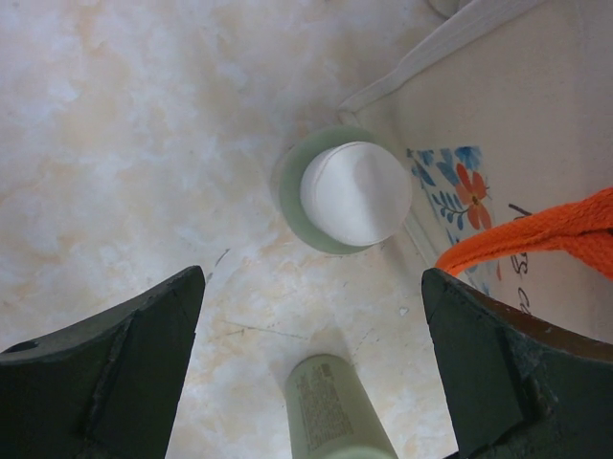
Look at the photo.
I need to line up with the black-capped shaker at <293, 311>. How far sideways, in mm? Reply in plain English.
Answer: I'd need a view that shows the black-capped shaker, and this one doesn't.
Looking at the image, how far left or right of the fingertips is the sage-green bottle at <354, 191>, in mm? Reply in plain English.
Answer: Looks like 18 mm to the right.
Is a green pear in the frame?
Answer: No.
